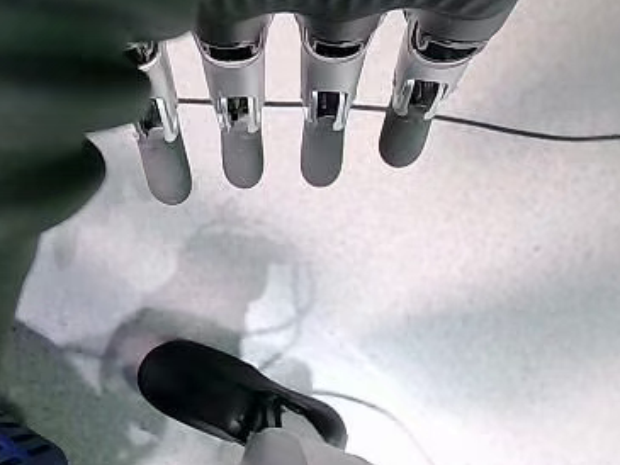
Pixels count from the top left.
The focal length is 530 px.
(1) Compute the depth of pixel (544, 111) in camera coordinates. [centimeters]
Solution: Maybe 57.1 centimeters.
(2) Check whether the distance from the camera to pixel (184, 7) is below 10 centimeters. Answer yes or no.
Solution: yes
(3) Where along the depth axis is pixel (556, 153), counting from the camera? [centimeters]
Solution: Looks like 56.6 centimeters.
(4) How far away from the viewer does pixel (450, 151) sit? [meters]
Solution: Pixel (450, 151) sits about 0.556 meters away.
